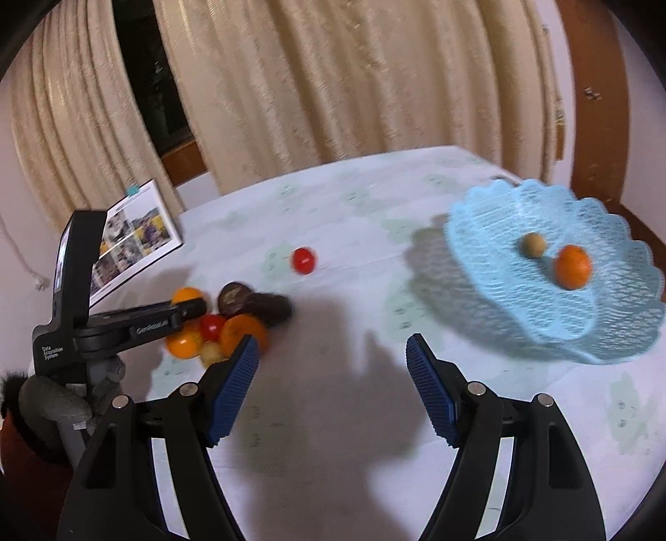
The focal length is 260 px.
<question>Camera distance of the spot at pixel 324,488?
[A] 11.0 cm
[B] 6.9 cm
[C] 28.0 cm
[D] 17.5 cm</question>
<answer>[A]</answer>
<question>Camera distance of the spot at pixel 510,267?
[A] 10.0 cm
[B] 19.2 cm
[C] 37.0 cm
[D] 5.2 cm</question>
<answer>[B]</answer>
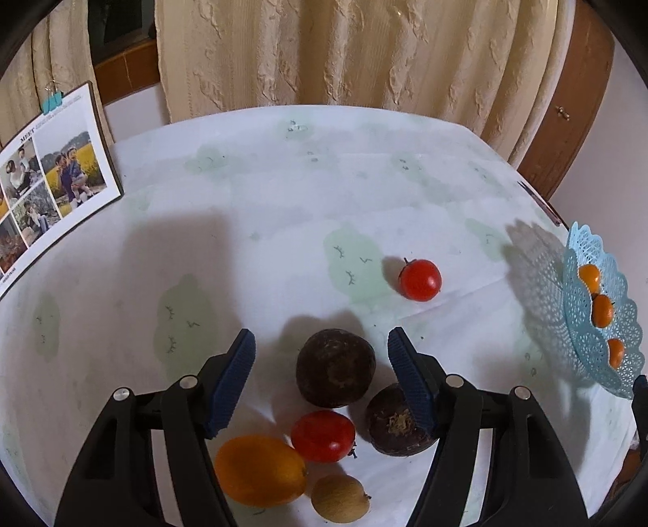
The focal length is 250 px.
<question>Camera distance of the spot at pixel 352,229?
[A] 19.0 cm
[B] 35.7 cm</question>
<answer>[A]</answer>
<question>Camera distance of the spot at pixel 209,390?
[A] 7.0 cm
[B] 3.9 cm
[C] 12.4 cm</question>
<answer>[A]</answer>
